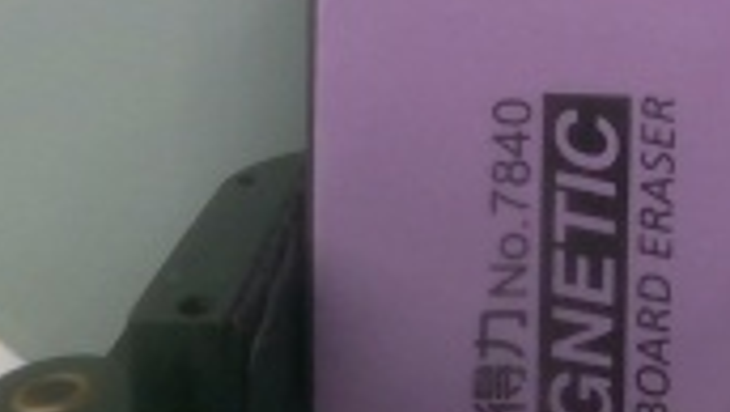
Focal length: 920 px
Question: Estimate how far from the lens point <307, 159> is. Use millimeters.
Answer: Looks like 95 mm.

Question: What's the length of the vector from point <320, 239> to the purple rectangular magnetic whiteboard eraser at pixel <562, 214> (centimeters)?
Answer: They're about 2.2 cm apart.

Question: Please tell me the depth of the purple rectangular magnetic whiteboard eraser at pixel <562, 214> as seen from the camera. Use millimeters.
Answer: Looks like 84 mm.

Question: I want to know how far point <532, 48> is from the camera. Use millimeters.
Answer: Point <532, 48> sits about 83 mm away.

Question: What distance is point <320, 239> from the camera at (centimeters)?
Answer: About 8.4 cm.

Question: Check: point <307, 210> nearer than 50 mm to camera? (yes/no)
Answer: No

